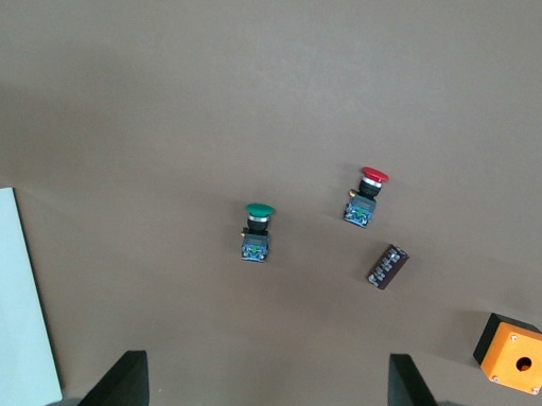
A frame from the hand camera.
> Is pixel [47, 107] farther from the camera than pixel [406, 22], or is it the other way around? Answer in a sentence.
Pixel [47, 107] lies farther out.
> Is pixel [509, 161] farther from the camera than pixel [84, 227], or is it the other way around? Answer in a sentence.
Pixel [84, 227] lies farther out.
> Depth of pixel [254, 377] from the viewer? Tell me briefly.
Approximately 25.6 in.
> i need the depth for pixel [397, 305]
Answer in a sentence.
It's 23.7 in away.
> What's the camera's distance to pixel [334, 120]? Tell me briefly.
Depth: 22.3 in.
